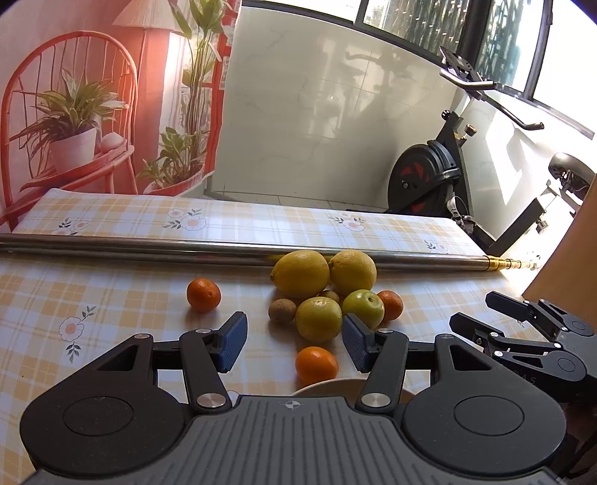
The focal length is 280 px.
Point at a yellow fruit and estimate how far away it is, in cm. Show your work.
Location: (301, 273)
Edges: (278, 289), (324, 259)
Size in pixels = √((324 − 278)² + (289 − 259)²) = 55 px
True size ≈ 6.0 cm
Distance = focal length × true size / size in pixels = 280 × 6.0 / 55 = 30.5 cm
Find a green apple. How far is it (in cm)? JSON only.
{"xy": [363, 303], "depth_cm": 28.0}
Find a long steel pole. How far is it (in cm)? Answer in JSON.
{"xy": [86, 246], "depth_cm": 27.5}
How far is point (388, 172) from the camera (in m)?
1.568
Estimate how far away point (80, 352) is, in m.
0.197
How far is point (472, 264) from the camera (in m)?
0.435
